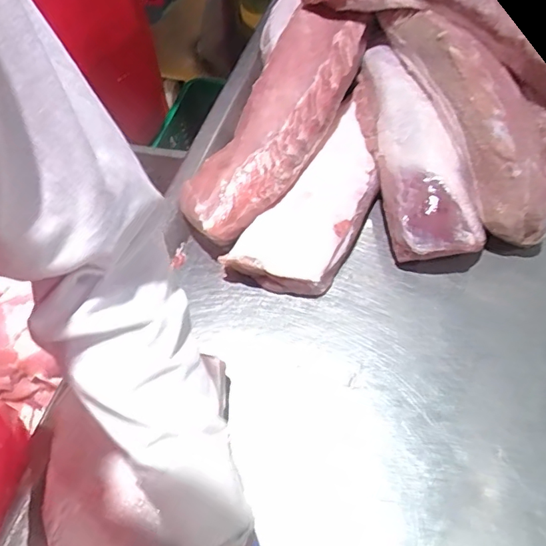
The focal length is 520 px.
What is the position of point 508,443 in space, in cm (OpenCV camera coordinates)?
(22.4, 16.3, 49.2)

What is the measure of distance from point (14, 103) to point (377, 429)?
1.365 feet

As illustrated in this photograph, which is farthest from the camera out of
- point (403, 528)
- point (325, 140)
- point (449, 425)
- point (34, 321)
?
point (325, 140)

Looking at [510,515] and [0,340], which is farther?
[0,340]

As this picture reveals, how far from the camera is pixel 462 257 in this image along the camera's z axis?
59.4 cm

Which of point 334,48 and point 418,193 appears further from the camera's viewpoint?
point 334,48

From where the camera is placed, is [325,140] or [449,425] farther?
[325,140]

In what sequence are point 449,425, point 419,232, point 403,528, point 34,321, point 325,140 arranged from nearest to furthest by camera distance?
point 34,321 → point 403,528 → point 449,425 → point 419,232 → point 325,140

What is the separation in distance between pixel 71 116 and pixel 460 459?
43.9 centimetres

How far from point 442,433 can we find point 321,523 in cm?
14.4

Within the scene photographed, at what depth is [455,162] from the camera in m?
0.596

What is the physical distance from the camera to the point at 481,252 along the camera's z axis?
617 mm

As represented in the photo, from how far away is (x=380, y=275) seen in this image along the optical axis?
0.613 m

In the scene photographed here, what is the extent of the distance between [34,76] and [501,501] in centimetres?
48.5

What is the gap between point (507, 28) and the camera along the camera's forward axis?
61.6 centimetres

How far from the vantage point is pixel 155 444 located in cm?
30.6

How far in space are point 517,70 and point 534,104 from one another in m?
0.047

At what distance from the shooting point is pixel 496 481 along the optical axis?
47.2 cm

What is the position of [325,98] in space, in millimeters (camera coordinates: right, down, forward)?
(66, -218, 644)

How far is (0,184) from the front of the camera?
248 millimetres

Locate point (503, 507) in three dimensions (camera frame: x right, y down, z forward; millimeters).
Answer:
(205, 208, 459)

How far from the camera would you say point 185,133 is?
1.448m

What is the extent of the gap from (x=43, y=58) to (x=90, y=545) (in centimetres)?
33.8
